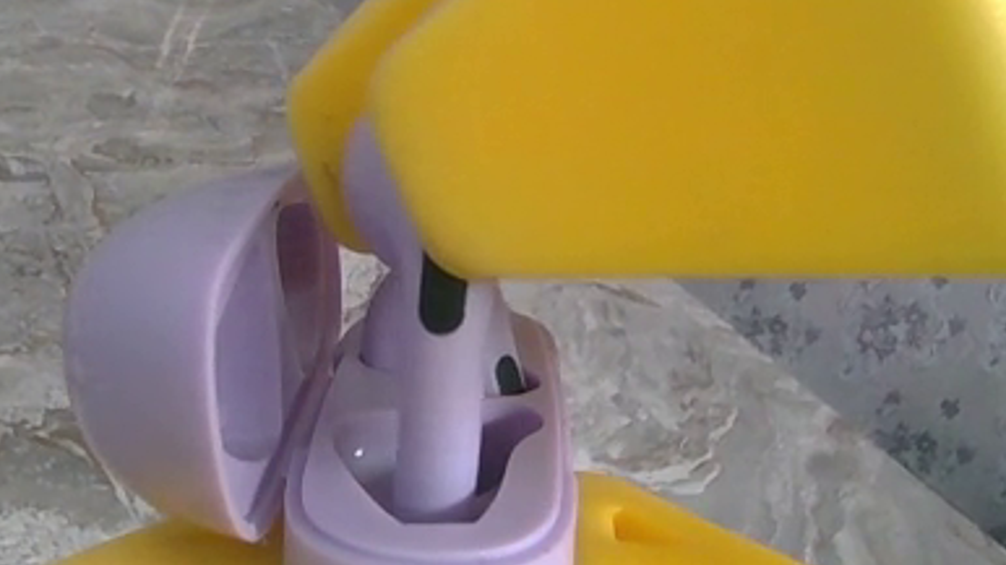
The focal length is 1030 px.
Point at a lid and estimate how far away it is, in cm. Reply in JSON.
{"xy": [201, 313], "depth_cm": 6.3}
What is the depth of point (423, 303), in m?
0.066
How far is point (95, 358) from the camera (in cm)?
6.6
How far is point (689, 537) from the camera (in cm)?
7.2
